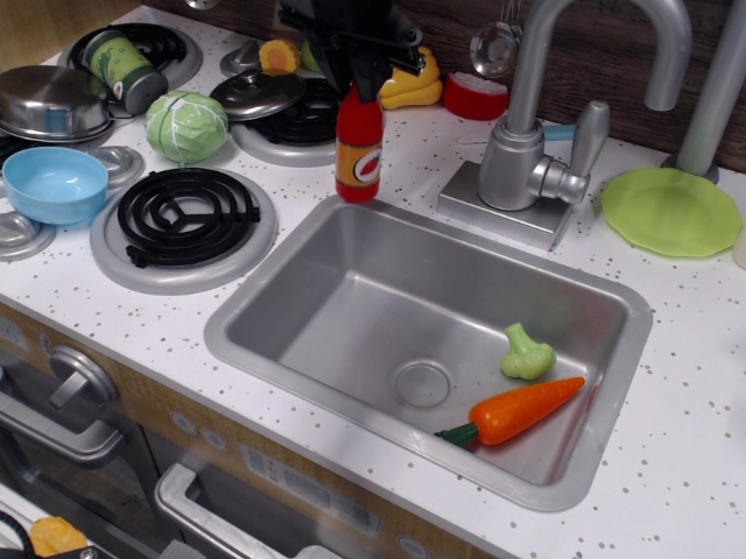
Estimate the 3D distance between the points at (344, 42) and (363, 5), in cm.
3.6
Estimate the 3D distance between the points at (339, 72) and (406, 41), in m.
0.076
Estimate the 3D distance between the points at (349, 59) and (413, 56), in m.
0.072
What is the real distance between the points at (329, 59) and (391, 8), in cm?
5.5
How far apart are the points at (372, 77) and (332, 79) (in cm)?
4.2
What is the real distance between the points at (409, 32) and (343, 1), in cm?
4.4
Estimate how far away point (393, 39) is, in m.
0.409
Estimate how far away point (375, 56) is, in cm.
42.4
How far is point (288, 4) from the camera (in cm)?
43.0
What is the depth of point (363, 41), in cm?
43.4
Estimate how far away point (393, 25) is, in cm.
41.3
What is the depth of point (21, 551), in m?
0.273
